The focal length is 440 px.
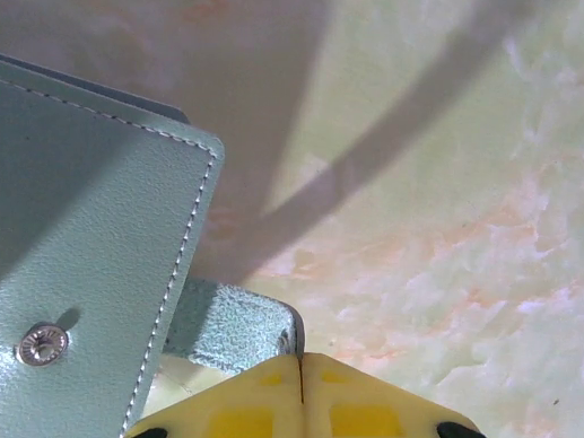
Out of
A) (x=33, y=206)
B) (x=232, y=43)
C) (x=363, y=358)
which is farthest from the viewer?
(x=363, y=358)

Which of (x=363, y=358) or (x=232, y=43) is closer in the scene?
(x=232, y=43)

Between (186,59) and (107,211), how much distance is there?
43mm

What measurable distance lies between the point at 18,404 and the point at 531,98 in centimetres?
18.4

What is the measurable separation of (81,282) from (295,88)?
7.3cm

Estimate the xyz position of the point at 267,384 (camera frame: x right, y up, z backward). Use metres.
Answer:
(-0.004, -0.029, -0.079)

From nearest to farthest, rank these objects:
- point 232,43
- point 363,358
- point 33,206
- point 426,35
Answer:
1. point 33,206
2. point 232,43
3. point 426,35
4. point 363,358

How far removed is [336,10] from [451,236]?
3.54 inches

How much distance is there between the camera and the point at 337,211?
138mm

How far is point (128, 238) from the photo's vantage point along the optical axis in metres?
0.094

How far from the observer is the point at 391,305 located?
15.8 cm

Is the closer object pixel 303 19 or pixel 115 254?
pixel 115 254

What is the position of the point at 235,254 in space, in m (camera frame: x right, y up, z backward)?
(-0.016, -0.010, -0.127)

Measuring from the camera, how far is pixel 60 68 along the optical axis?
0.097 m

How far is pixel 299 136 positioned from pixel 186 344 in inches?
2.51

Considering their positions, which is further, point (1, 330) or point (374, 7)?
point (374, 7)

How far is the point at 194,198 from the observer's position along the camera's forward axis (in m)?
0.098

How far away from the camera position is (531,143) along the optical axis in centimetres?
16.9

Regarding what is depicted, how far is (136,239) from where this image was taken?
0.095 m

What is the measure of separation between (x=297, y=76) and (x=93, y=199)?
6.4 cm

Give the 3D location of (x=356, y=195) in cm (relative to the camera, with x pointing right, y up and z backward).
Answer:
(2.0, 0.7, -14.0)

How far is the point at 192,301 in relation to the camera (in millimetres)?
104

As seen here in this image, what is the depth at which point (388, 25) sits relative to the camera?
0.130m
